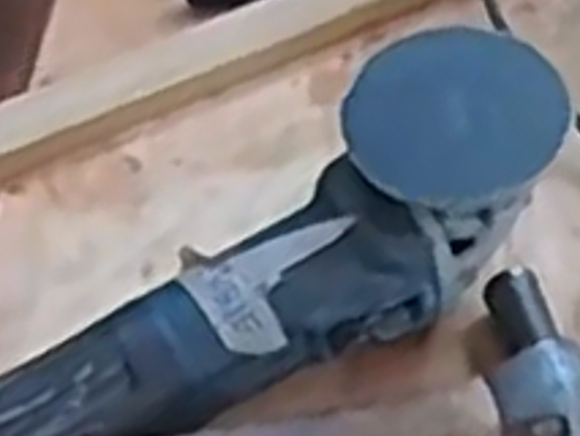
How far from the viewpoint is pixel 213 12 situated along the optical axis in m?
0.886

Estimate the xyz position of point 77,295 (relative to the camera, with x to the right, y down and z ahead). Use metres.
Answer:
(-0.098, 0.036, 0.770)

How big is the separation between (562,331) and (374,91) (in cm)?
14.7

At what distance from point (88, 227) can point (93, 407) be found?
0.153m

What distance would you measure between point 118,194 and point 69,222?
27mm

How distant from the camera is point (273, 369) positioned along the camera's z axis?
69.5 cm

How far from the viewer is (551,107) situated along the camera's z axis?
2.213ft

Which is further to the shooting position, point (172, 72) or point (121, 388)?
point (172, 72)

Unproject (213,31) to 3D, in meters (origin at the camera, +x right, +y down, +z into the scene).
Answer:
(-0.040, -0.099, 0.856)

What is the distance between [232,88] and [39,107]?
9.8 centimetres

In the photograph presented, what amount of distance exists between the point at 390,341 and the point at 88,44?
281 mm

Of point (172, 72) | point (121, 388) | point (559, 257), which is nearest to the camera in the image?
point (121, 388)

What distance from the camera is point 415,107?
2.239 ft

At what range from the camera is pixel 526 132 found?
0.670 m

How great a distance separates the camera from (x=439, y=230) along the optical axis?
0.694 meters

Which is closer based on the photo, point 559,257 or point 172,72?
point 559,257

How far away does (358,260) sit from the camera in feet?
2.258

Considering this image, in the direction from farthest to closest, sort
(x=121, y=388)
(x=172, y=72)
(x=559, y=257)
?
(x=172, y=72)
(x=559, y=257)
(x=121, y=388)

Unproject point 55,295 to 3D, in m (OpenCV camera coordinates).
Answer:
(-0.108, 0.036, 0.771)

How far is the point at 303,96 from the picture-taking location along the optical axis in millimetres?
840

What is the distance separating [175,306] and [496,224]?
0.144m

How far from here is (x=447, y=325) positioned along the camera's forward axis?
0.744 metres
